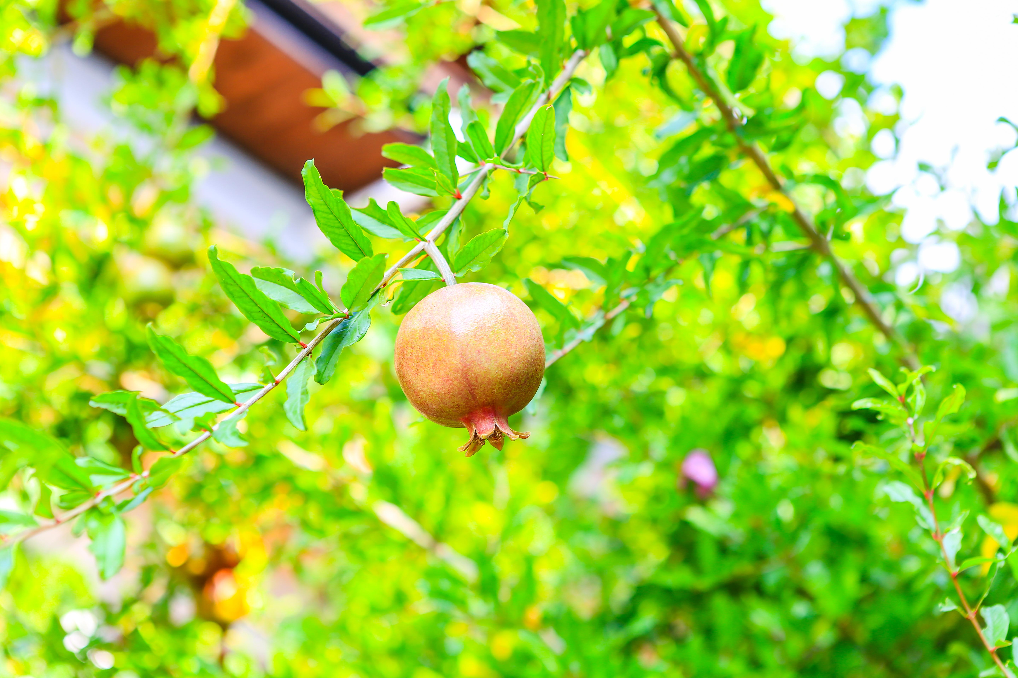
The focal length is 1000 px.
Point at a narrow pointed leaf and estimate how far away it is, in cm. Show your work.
Location: (199, 405)
Edge pixels: (146, 421), (263, 387)
Size in pixels = sqrt((263 - 146)^2 + (421 - 387)^2) = 122 px
Physical size ≈ 6.2 cm
Depth = focal length * physical size / size in pixels = 1000 * 6.2 / 122 = 50.8 cm
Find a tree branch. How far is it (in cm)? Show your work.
Location: (333, 324)
Edge pixels: (7, 543), (582, 60)
Size in pixels = sqrt((582 - 7)^2 + (543 - 60)^2) = 751 px
Physical size ≈ 39.2 cm
Depth = focal length * physical size / size in pixels = 1000 * 39.2 / 751 = 52.2 cm
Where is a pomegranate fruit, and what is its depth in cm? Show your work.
Location: (470, 360)
Edge pixels: (452, 285), (497, 447)
Size in pixels = sqrt((497 - 452)^2 + (447 - 285)^2) = 168 px
Physical size ≈ 8.1 cm
Depth = focal length * physical size / size in pixels = 1000 * 8.1 / 168 = 48.2 cm
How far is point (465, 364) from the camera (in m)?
0.47
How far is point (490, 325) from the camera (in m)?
0.47
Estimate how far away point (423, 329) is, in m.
0.48
